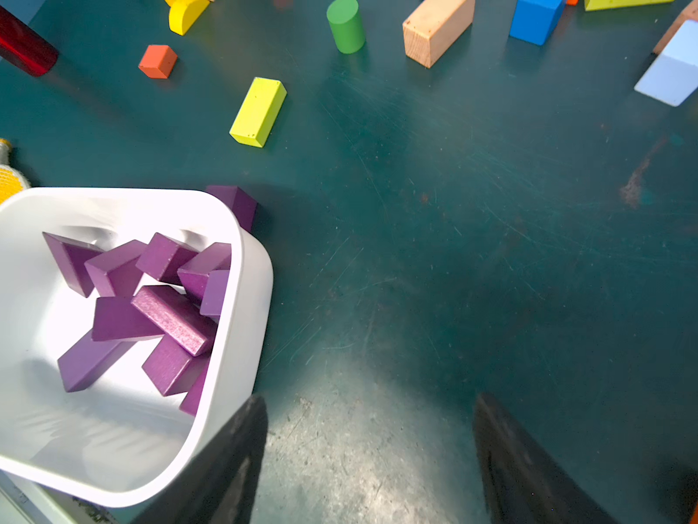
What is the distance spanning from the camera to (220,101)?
30.9 centimetres

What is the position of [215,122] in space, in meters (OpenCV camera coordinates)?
(-0.136, -0.135, 0.303)

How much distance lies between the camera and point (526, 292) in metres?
0.191

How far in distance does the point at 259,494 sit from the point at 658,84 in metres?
0.377

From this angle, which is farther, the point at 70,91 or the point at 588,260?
the point at 70,91

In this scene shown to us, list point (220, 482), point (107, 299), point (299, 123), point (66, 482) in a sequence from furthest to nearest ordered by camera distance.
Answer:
point (299, 123), point (107, 299), point (66, 482), point (220, 482)

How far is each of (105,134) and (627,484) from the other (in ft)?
1.725

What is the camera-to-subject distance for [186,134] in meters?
0.309

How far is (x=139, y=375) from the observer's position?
0.815 feet

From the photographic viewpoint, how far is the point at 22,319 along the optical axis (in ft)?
0.922

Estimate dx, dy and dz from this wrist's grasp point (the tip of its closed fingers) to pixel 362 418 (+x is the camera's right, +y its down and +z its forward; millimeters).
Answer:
(4, 49, 100)

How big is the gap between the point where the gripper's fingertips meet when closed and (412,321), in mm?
115

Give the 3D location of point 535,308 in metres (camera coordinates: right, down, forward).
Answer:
(0.122, 0.028, 0.187)

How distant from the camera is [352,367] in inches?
8.15

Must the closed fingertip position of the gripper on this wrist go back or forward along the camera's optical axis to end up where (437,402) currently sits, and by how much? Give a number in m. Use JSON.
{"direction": "forward", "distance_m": 0.091}

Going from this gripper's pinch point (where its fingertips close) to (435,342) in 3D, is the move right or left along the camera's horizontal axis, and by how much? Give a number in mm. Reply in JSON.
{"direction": "right", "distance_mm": 54}

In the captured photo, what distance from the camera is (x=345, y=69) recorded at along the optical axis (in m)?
0.279

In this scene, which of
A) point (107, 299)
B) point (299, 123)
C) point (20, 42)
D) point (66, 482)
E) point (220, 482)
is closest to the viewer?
point (220, 482)

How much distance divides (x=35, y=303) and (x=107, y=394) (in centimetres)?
12.1

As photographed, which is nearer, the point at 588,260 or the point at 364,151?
the point at 588,260

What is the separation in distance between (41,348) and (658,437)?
1.535 ft

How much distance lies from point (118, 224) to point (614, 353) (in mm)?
384

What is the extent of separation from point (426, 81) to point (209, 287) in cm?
23.8

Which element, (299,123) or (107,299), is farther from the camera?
(299,123)

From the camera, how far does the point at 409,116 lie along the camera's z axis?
24.7 centimetres

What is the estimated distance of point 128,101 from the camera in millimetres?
348

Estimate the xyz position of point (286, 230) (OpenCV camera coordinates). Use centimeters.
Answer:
(-5.1, -2.6, 24.9)
